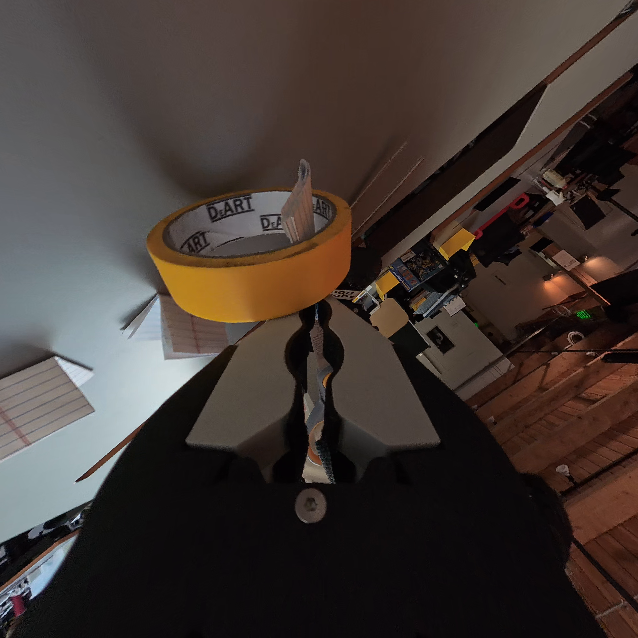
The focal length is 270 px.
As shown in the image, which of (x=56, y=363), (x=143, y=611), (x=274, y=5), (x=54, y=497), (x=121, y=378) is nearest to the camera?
(x=143, y=611)

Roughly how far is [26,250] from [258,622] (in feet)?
0.53

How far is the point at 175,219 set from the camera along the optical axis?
0.12 metres

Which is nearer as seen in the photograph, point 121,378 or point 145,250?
point 145,250

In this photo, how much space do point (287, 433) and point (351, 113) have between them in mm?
184

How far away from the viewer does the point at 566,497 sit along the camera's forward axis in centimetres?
275.1

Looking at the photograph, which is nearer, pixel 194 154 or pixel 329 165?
pixel 194 154

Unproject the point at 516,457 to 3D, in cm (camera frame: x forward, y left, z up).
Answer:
(361.0, -266.9, -186.2)

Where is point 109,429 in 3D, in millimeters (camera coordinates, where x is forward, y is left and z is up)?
(313, 244, -129)

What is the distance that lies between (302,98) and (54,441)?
0.36m

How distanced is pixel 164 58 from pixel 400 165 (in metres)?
0.20

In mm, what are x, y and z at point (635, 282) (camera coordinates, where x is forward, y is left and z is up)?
(4588, -5425, 629)

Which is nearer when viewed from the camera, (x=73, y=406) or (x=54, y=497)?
(x=73, y=406)

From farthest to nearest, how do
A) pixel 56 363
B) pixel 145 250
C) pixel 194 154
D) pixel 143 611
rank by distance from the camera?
1. pixel 56 363
2. pixel 145 250
3. pixel 194 154
4. pixel 143 611

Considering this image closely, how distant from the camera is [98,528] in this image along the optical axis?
5.1 cm

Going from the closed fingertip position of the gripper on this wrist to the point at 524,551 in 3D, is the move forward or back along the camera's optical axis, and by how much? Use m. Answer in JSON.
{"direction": "back", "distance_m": 0.106}

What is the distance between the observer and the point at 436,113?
0.697 feet

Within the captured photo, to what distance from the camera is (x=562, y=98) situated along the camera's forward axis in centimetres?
33.7

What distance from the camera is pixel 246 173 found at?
0.15m

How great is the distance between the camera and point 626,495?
232.3 centimetres

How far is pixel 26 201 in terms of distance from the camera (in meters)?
0.10

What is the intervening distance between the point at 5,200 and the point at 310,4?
5.56 inches

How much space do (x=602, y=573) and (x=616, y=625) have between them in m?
0.32

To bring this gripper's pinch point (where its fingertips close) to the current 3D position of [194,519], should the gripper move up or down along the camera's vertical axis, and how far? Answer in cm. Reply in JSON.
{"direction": "down", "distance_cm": 5.1}

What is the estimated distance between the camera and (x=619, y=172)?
4359mm

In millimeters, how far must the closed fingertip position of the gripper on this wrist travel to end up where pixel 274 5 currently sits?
118

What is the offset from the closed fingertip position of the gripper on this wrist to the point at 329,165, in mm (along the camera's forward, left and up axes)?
(34, -8, 93)
